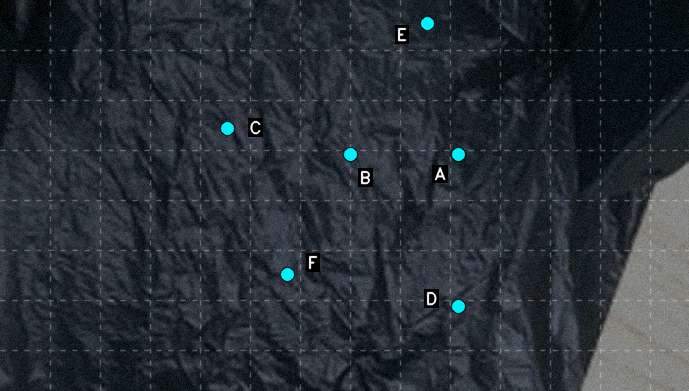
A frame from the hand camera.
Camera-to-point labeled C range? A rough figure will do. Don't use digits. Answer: one hundred nine millimetres
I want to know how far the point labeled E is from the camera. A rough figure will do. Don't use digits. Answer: one hundred two millimetres
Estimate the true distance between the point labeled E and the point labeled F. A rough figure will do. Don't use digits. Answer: forty-nine millimetres
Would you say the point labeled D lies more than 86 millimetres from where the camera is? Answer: yes
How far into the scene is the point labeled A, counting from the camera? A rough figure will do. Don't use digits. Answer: one hundred eleven millimetres
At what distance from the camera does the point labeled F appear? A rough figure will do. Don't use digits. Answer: one hundred twenty-one millimetres
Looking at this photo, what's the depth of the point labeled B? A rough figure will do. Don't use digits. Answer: one hundred eleven millimetres
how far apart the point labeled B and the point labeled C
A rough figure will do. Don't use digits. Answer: twenty millimetres
